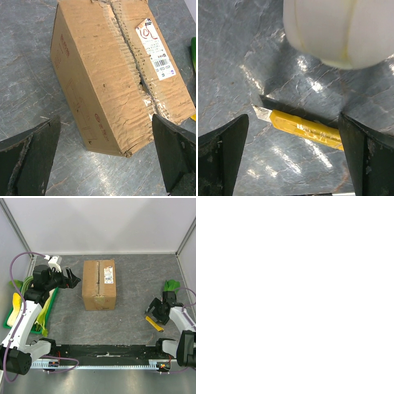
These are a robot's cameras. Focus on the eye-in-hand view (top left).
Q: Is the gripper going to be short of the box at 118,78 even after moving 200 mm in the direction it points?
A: no
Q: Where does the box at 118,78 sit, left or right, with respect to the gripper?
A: right
